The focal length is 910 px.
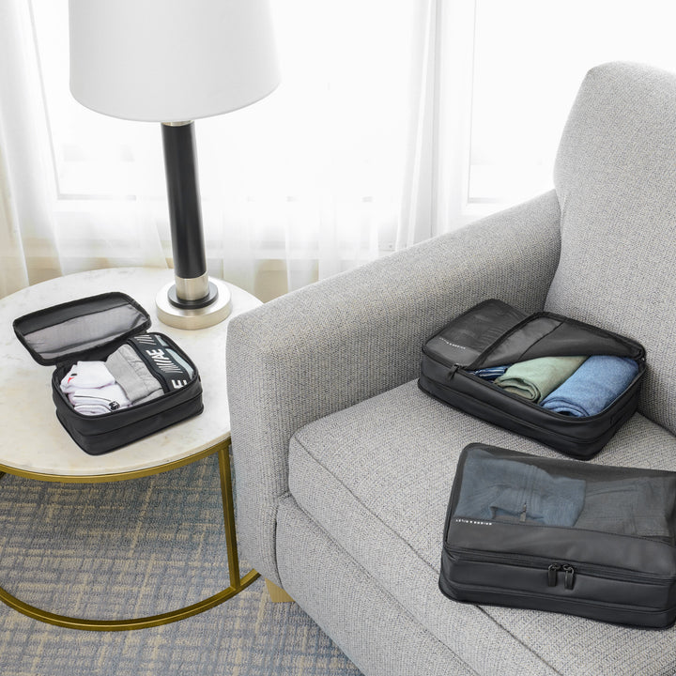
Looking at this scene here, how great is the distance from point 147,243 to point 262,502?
0.95 meters

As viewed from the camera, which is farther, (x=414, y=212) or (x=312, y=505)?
(x=414, y=212)

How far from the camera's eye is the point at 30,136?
2.15 meters

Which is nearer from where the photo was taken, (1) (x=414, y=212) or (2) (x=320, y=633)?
(2) (x=320, y=633)

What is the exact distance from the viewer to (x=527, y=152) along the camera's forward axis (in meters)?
2.21

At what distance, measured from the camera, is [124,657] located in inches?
62.6

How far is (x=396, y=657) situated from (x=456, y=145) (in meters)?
1.23

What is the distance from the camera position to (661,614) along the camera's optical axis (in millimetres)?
1120

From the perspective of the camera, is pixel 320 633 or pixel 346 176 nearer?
pixel 320 633

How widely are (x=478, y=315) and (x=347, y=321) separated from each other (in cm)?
24

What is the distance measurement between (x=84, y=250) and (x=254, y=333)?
1078mm

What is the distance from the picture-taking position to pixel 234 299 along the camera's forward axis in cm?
191

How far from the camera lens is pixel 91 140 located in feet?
7.16

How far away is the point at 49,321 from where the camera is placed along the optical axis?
5.77 feet

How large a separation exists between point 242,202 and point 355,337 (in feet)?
2.79

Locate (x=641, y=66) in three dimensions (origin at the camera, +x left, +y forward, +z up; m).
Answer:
(-0.55, 1.65, 0.49)

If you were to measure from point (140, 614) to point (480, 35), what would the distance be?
1439mm

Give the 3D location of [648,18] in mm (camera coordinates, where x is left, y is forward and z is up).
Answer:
(-685, 2006, 706)

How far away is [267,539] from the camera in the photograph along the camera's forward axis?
1.58 meters

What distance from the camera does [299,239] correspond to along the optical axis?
228 centimetres

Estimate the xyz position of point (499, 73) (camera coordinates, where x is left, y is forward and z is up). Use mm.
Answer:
(-374, 2113, 615)
